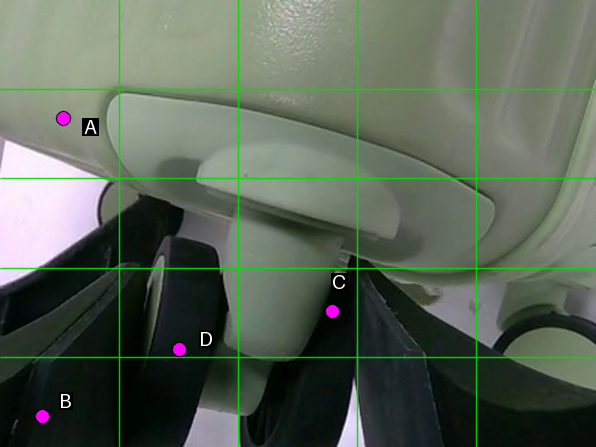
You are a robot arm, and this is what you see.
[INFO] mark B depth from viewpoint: 8 cm.
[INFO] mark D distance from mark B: 5 cm.
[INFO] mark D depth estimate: 12 cm.
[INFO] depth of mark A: 15 cm.
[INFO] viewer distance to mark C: 13 cm.
